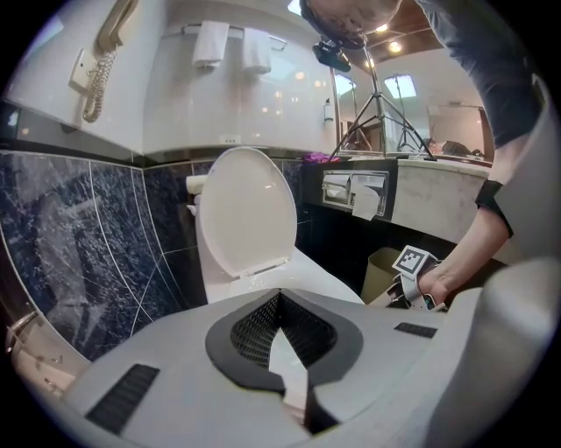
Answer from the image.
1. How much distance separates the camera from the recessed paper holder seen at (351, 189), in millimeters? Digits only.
518
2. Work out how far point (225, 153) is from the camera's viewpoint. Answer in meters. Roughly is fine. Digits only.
0.40
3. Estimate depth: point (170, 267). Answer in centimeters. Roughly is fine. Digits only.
57
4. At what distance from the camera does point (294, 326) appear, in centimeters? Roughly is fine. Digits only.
8
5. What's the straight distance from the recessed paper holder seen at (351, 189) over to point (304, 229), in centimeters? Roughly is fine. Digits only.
47
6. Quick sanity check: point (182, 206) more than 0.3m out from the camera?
Yes.
